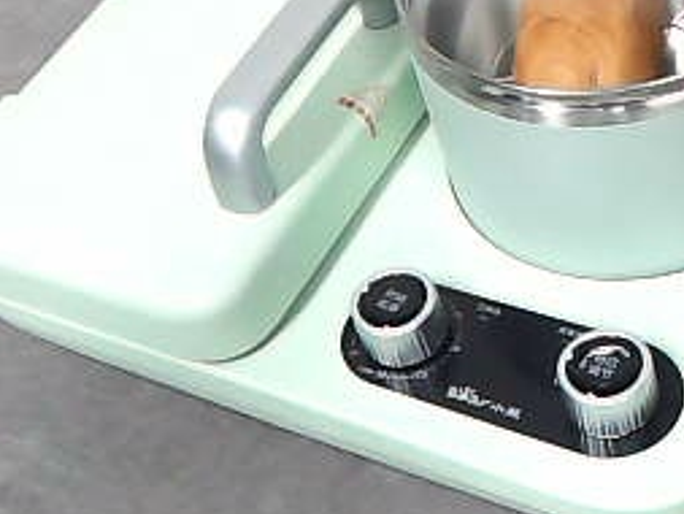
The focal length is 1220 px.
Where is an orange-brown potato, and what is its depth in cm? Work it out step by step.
Location: (596, 1)
Endpoints: (523, 14), (663, 14)
Size in the image = 663 - 523 = 140 px
Actual size ≈ 5.0 cm
Depth = focal length * actual size / size in the image = 1220 * 5.0 / 140 = 43.6 cm
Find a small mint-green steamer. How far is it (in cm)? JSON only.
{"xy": [631, 182], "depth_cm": 41.4}
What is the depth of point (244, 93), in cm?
45.5
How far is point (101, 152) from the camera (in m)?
0.51
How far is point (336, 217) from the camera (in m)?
0.49
